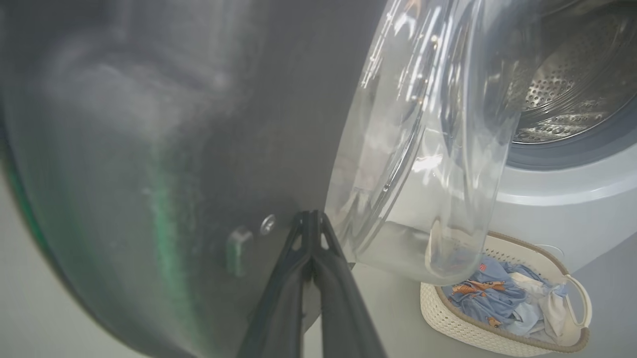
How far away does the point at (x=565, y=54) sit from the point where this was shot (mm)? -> around 554 millimetres
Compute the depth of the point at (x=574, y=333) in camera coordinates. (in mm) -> around 408 millimetres
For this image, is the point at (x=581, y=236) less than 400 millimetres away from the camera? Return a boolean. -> false
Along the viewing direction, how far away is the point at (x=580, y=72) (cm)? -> around 56.1 centimetres
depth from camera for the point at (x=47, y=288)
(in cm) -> around 49.8 centimetres
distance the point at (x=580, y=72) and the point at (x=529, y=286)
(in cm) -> around 52.3 centimetres
